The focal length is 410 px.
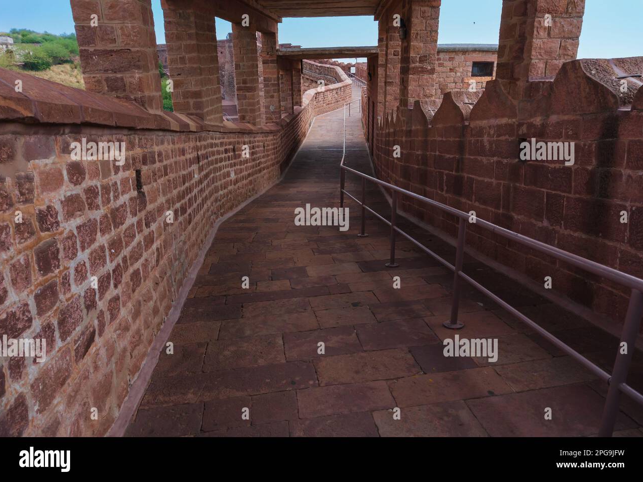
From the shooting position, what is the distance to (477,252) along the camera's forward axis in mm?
5023

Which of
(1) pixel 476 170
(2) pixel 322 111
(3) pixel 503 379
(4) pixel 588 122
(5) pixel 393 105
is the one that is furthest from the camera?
(2) pixel 322 111

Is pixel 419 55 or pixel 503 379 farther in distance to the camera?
pixel 419 55

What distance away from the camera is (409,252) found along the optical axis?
538 cm

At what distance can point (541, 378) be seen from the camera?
2.62m

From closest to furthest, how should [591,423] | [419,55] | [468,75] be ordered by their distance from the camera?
[591,423] → [419,55] → [468,75]

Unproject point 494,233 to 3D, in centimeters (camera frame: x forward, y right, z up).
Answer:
(460, 192, 8)

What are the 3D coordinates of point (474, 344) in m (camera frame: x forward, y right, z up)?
(3.02, 1.12, -0.75)

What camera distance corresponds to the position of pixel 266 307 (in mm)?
3809

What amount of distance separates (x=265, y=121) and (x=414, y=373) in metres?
13.8

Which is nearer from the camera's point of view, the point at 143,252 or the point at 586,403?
the point at 586,403

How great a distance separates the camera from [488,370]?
2.73 metres

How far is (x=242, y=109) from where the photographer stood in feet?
38.9

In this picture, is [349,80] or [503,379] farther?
[349,80]

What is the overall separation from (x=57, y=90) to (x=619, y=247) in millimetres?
3712

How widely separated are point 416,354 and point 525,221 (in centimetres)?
208

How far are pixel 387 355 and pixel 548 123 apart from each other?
259 cm

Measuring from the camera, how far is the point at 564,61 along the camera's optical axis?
3.98 metres

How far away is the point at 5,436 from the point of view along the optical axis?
1.40 m

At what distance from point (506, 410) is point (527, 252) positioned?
2.20 metres

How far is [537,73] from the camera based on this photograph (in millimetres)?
3980

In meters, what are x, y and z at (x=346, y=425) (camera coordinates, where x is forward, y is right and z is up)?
(2.28, 0.14, -1.02)

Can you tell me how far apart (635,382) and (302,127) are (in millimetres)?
18345
